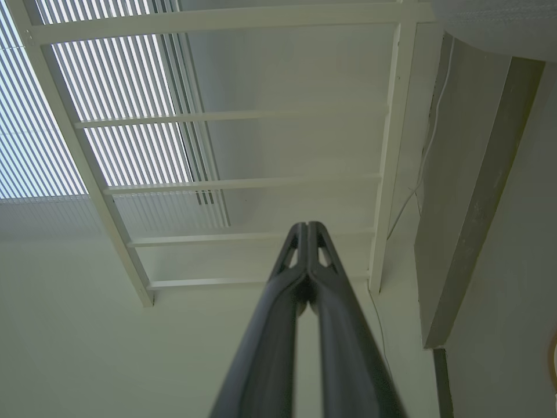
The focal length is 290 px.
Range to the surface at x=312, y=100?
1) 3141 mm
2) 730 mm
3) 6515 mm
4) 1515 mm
2
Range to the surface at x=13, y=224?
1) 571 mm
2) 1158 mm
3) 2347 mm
2
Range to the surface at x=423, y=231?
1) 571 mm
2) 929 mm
2
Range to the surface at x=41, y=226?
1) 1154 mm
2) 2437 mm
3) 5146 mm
1
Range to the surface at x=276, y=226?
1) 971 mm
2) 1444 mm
1
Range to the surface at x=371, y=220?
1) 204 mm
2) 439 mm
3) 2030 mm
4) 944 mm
4
